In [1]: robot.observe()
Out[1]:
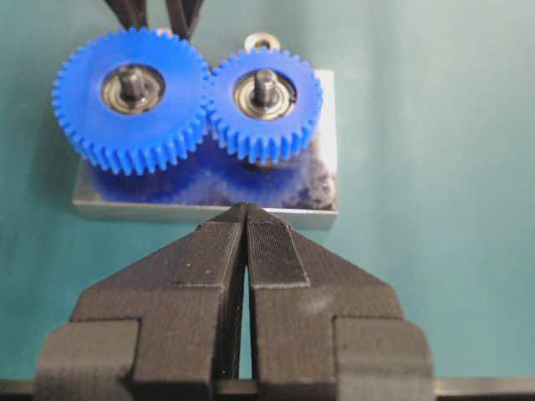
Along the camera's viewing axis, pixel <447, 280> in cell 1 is 0.30 m out.
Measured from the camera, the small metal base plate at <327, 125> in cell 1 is 0.32 m away.
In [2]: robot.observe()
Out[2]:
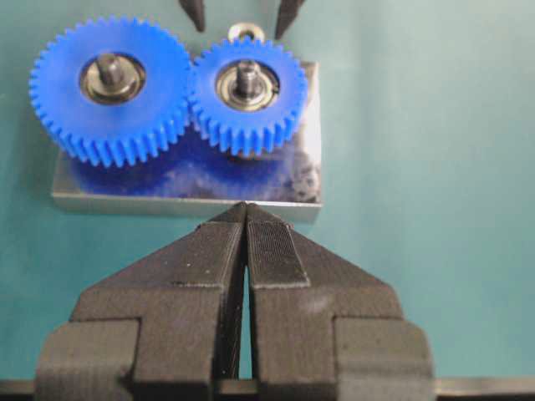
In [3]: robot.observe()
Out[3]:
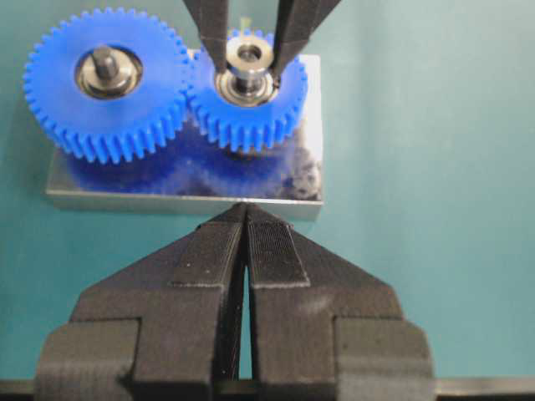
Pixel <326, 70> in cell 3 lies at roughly 0.35 m from the camera.
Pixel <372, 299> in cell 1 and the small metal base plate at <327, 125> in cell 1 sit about 0.25 m from each other.
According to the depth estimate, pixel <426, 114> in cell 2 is 0.35 m from the camera.
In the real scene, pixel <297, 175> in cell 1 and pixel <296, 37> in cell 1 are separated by 0.12 m, point to point.
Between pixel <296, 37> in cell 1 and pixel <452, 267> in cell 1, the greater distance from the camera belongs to pixel <296, 37> in cell 1.
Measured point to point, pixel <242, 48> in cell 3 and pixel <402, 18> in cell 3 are 0.18 m apart.
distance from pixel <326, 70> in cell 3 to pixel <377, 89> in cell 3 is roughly 0.03 m
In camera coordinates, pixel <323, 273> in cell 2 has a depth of 0.09 m.
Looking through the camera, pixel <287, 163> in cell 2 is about 0.30 m away.
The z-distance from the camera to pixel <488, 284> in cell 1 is 0.30 m.
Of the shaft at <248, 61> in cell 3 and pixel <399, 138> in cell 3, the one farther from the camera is pixel <399, 138> in cell 3.
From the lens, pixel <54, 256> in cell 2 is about 0.29 m away.
